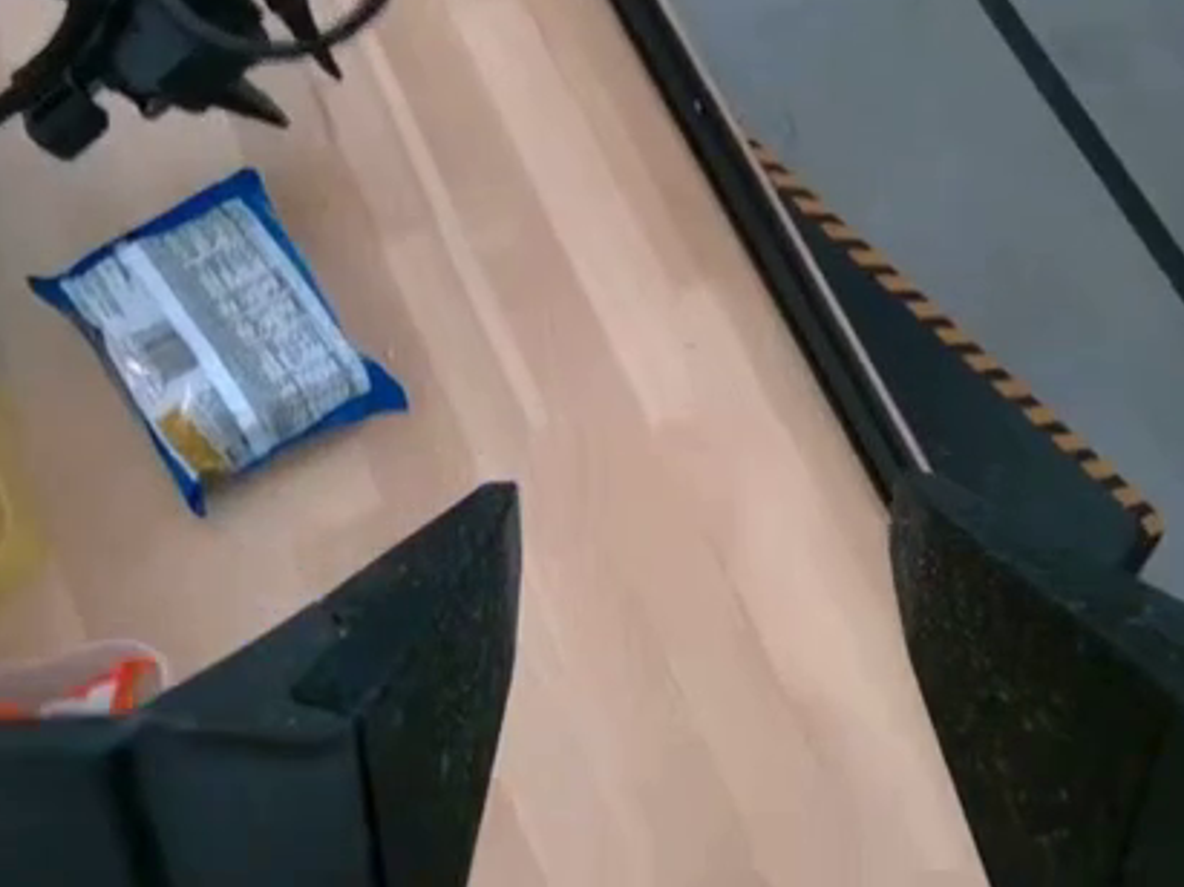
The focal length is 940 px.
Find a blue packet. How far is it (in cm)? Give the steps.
Pixel: (197, 306)
Endpoints: (142, 228), (289, 445)
Size in the image = √((289 − 142)² + (445 − 228)²) = 262 px
True size ≈ 12.6 cm
Depth = focal length × true size / size in the image = 940 × 12.6 / 262 = 45.2 cm
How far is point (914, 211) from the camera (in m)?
1.66
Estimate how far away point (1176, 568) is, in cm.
153.4
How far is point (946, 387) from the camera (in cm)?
151.3
